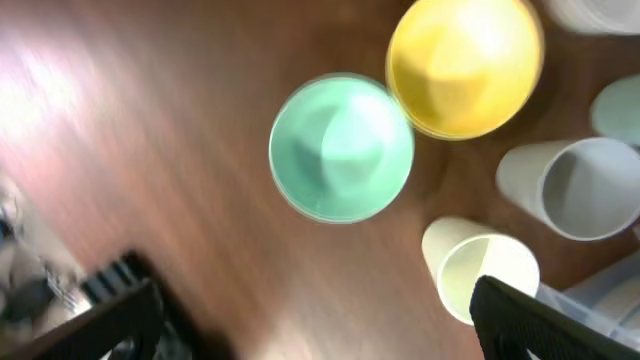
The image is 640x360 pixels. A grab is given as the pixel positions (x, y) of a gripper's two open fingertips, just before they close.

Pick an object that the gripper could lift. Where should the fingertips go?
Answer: [[420, 281], [507, 227]]

